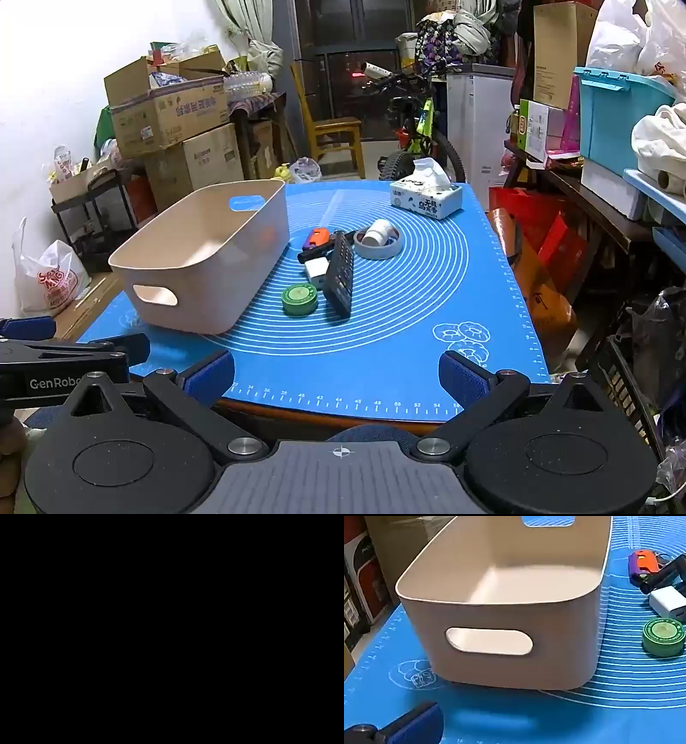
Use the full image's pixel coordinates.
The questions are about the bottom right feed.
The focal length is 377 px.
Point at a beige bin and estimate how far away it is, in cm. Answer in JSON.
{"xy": [507, 589], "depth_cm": 53.2}
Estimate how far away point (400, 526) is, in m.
1.118
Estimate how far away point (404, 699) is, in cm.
37.2
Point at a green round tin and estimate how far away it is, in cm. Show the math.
Position in the image: (662, 635)
Endpoints: (641, 638), (685, 638)
Size in the image = 685 − 641 = 44 px
Actual size ≈ 4.8 cm
Depth = focal length × actual size ÷ size in the image = 377 × 4.8 ÷ 44 = 41.1 cm
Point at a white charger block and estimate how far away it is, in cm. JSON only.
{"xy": [669, 602], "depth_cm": 43.9}
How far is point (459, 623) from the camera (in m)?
0.314
